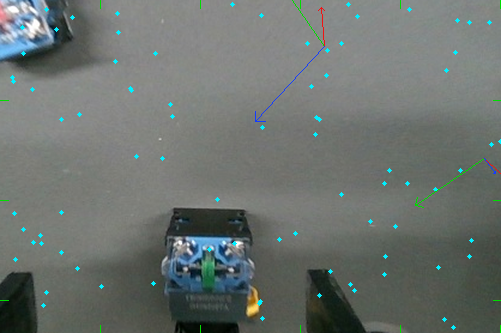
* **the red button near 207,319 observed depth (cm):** 18.8
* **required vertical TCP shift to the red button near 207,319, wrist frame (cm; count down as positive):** +1.8
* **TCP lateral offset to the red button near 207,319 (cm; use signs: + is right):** +1.3
